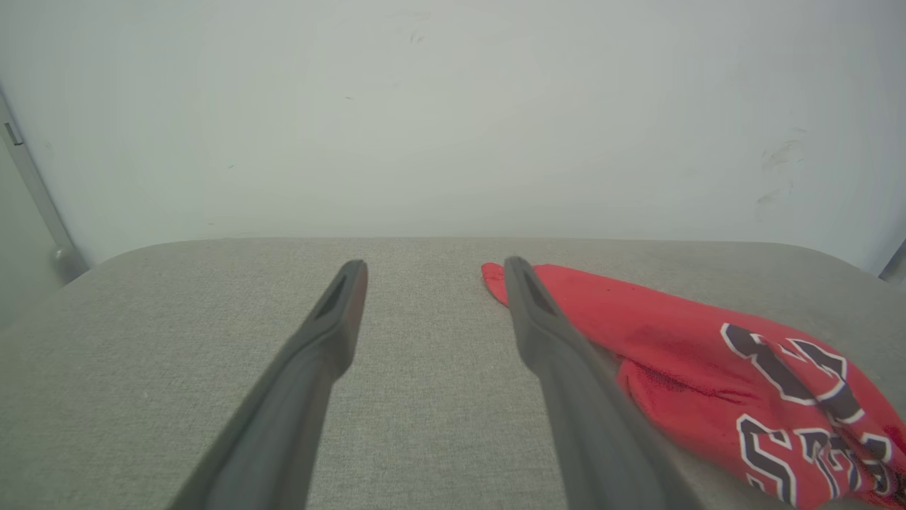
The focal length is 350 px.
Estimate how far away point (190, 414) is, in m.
0.228
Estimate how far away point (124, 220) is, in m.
0.623
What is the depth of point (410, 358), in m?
0.278
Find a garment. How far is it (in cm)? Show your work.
Location: (744, 388)
Edges: (689, 448), (755, 315)
Size in the image = √((755 − 689)² + (448 − 315)²) = 148 px
Physical size ≈ 9.6 cm
Depth = focal length × physical size ÷ size in the image = 350 × 9.6 ÷ 148 = 22.7 cm
